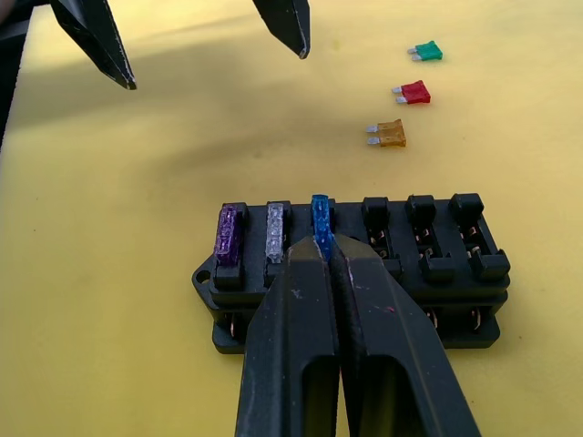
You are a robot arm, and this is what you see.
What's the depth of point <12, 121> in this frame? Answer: Around 0.211 m
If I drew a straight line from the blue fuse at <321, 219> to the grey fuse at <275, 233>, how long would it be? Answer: Around 0.015 m
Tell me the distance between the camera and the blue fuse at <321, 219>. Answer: Around 0.115 m
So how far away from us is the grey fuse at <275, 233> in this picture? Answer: Around 0.114 m
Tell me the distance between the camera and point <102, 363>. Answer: Around 0.121 m
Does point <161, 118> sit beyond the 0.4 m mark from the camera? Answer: Nope
